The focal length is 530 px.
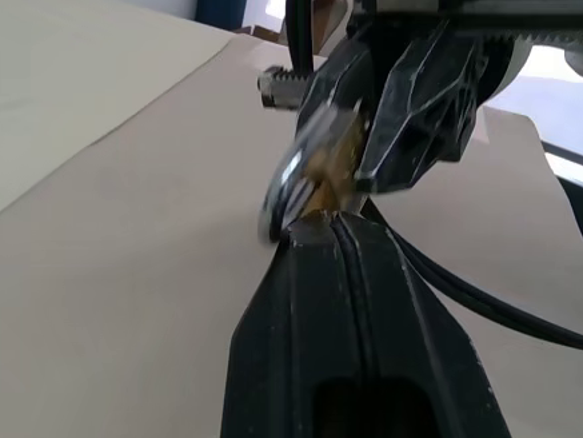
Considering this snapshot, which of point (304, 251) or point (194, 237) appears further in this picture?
point (194, 237)

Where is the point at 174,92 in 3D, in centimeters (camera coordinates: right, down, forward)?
(-11.3, -12.3, 50.4)

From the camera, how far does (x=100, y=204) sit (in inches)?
13.14

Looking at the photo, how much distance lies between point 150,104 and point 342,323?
1.456 ft

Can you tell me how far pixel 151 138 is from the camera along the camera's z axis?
1.375 feet

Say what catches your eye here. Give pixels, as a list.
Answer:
- key ring [290,175]

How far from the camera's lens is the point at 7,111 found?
1.341ft

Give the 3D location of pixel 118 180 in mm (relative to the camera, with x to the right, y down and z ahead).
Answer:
(-120, -26, 361)

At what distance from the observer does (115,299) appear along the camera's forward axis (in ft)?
0.883

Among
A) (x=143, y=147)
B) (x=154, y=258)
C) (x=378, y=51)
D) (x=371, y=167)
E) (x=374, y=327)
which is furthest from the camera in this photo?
(x=143, y=147)

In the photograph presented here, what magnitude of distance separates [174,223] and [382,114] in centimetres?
23.2

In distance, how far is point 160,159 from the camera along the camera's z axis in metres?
0.394

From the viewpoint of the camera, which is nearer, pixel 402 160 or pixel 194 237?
pixel 402 160

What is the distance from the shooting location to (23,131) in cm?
39.0

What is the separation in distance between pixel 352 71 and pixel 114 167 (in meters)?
0.266

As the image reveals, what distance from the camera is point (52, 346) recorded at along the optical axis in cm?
23.8

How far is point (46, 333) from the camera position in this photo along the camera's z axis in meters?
0.244

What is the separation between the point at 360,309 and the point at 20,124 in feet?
1.332
